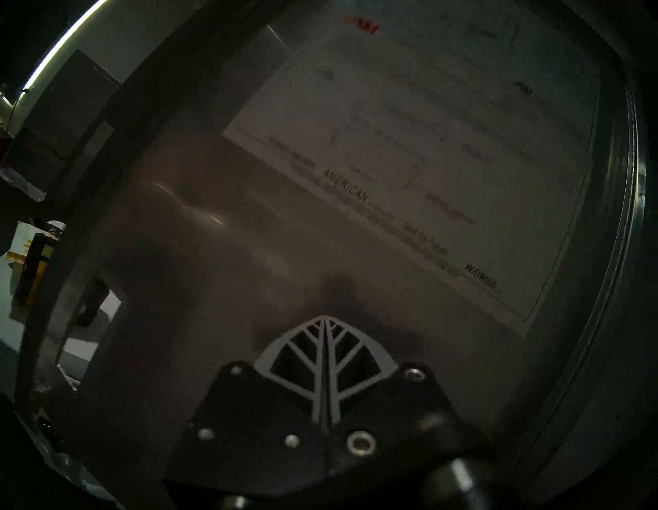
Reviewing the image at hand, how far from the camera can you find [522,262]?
144 millimetres

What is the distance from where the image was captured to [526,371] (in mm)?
126

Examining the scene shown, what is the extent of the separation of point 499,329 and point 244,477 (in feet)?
0.506

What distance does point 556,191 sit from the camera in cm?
14.9

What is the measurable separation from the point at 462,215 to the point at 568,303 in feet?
0.286

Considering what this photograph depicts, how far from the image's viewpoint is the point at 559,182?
150mm

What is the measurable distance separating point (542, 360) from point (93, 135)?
5.852ft

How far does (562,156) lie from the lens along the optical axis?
0.154 meters

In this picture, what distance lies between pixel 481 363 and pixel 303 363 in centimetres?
11.5

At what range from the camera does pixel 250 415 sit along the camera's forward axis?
0.059 meters

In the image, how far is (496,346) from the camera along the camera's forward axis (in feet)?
0.446

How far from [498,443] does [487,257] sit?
0.361 ft

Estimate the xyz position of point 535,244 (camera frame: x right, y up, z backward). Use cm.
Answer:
(13.7, 0.5, -14.5)

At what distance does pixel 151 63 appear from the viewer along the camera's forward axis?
1085 mm

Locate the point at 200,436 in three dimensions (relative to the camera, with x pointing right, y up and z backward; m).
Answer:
(-0.029, -0.043, -0.052)

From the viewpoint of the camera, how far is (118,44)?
1.113m

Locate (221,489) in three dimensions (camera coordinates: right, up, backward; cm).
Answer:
(-2.0, -4.5, -3.9)

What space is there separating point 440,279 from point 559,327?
0.265ft
